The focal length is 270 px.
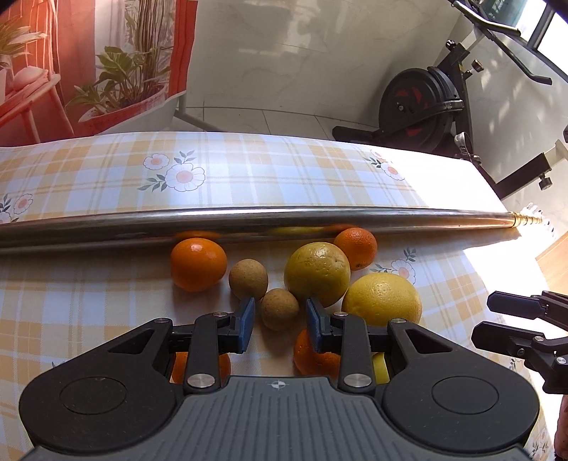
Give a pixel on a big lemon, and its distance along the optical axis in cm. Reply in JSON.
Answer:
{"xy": [382, 299], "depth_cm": 15.6}

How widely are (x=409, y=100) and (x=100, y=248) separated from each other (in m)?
1.295

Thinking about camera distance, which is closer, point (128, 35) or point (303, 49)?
point (128, 35)

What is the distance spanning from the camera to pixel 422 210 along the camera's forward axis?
252 mm

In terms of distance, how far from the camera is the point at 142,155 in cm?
24.2

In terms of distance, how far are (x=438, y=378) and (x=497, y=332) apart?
0.116 meters

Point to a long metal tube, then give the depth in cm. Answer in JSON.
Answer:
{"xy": [284, 220], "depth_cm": 20.1}

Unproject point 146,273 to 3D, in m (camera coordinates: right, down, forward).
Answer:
(-0.096, 0.025, 0.175)

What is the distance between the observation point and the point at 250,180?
0.835 feet

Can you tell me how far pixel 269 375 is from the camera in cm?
15.9

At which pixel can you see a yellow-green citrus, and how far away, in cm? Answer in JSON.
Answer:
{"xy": [317, 274], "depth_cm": 16.9}

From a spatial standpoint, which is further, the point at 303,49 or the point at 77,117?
the point at 303,49

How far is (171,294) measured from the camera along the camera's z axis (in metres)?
0.172

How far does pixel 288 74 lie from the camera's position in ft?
3.598

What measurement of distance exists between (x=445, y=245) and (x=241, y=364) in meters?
0.264

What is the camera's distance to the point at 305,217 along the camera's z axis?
20.6 cm

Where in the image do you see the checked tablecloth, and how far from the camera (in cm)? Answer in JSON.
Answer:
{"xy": [107, 290], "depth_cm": 15.9}

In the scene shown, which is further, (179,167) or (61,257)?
(179,167)

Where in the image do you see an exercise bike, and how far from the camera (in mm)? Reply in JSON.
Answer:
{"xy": [422, 103], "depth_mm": 932}

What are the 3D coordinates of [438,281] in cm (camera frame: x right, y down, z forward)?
(16.8, 4.4, 24.1)

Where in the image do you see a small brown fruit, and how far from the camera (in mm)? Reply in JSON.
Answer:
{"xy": [279, 308], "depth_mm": 167}

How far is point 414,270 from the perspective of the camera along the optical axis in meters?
0.241

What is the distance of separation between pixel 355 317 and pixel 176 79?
99.9 centimetres
